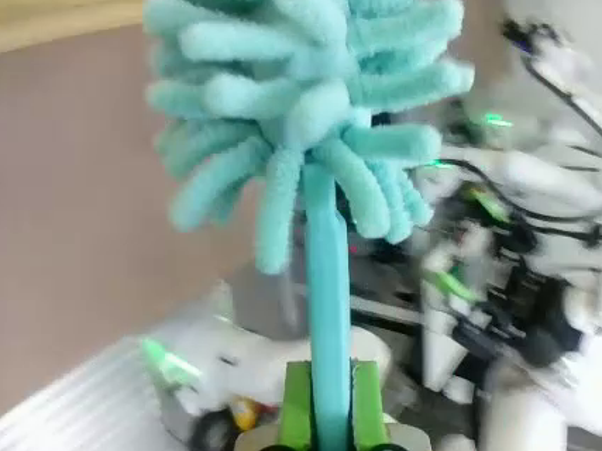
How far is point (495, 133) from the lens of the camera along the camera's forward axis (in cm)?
225.5

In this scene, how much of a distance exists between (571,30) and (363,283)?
1920 mm

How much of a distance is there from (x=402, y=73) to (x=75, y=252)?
1.943 ft

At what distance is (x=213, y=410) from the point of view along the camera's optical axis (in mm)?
984

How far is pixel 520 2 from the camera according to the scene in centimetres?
260.4

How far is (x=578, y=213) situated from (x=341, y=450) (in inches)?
65.05

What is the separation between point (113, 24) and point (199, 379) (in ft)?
2.098

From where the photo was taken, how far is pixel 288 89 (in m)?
0.119

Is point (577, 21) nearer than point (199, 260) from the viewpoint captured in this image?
No

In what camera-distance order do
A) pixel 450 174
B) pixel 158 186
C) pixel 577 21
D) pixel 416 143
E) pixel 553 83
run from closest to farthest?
pixel 416 143 → pixel 158 186 → pixel 553 83 → pixel 450 174 → pixel 577 21

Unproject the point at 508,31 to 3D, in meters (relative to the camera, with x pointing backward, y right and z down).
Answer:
(-1.568, 0.697, -0.674)

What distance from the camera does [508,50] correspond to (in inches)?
85.92

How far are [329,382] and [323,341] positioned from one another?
0.011 m

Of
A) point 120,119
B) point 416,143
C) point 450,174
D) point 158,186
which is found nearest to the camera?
point 416,143

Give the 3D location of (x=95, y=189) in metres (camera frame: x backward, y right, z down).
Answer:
(-0.635, -0.270, -0.050)

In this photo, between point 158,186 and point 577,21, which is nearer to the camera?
point 158,186

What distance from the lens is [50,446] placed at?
739 millimetres

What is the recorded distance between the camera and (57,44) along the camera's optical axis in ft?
1.833

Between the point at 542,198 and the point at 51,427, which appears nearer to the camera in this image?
the point at 51,427

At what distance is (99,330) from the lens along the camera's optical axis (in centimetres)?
65.9

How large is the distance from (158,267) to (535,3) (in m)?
2.748

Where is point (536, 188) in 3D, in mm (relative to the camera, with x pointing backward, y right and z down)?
(-1504, 744, -128)

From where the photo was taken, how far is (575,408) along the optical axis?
0.470m
